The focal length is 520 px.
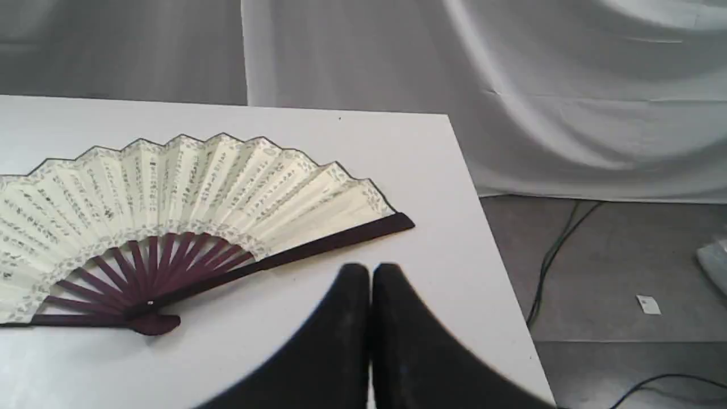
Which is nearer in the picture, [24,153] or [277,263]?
[277,263]

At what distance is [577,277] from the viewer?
173.9 centimetres

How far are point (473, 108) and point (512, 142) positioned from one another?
0.684ft

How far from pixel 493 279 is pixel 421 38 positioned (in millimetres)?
941

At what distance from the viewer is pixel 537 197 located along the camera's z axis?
2.055m

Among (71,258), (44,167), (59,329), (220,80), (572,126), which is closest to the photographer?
(59,329)

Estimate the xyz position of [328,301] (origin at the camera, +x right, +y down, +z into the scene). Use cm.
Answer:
(-0.7, 2.3, 9.4)

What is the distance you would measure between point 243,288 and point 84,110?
0.438m

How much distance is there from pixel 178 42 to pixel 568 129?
1203 millimetres

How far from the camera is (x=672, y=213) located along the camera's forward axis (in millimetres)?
2054

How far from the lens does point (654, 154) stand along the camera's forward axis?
178.2 centimetres

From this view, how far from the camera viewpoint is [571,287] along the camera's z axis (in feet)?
5.590

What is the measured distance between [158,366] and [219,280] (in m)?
0.093

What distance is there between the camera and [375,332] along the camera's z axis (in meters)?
0.097

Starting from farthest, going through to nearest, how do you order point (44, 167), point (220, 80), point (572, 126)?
1. point (572, 126)
2. point (220, 80)
3. point (44, 167)

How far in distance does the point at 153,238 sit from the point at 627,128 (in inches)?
61.99

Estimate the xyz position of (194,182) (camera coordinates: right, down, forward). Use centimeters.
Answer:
(-22.2, 0.8, 66.1)

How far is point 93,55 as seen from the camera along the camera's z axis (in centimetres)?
136.3

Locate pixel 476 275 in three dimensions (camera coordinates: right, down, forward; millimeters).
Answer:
(122, 111, 580)

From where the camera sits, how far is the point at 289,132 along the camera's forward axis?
0.779 m

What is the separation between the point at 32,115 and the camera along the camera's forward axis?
2.502 ft

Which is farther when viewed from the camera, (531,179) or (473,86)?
(531,179)

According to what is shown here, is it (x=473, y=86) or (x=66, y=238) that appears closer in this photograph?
(x=66, y=238)
